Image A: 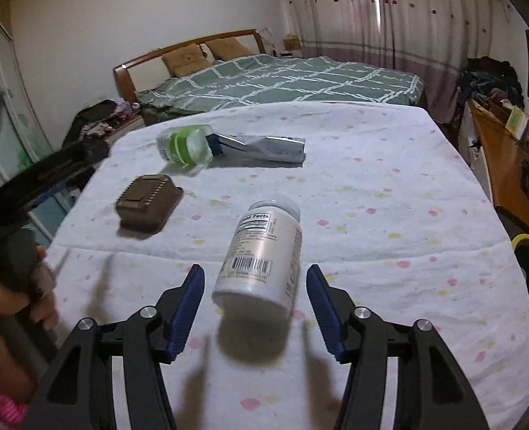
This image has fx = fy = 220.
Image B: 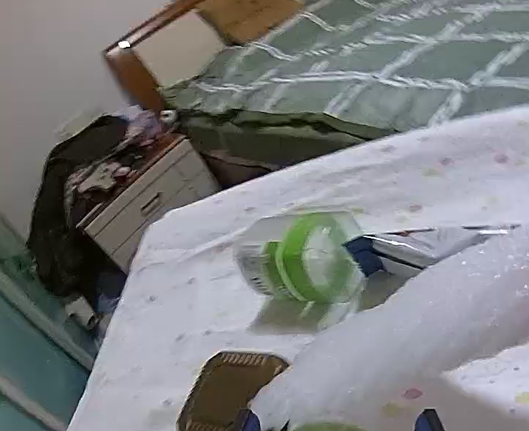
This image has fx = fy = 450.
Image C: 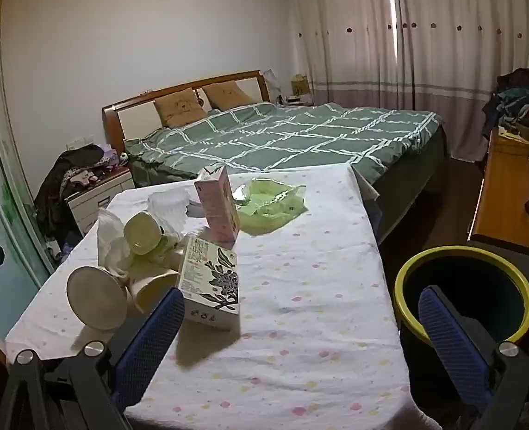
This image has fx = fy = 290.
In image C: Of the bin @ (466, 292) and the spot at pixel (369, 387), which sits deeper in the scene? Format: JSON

{"value": "bin @ (466, 292)"}

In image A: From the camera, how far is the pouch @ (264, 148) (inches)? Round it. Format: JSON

{"value_in": 10}

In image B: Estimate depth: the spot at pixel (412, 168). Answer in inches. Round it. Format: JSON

{"value_in": 13}

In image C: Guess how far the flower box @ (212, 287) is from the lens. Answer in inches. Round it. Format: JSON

{"value_in": 12}

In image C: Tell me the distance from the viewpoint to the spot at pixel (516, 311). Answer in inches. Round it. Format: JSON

{"value_in": 11}

